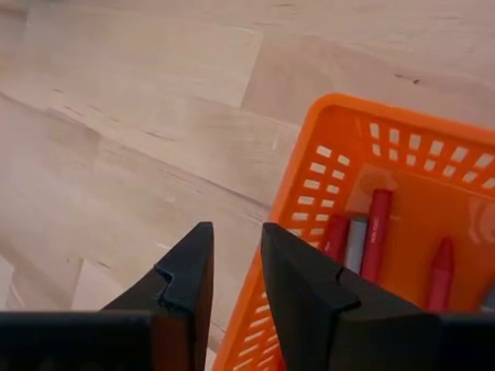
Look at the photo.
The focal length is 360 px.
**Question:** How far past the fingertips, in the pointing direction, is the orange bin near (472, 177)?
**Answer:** 0.035 meters

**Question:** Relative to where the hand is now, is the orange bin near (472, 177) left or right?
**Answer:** right

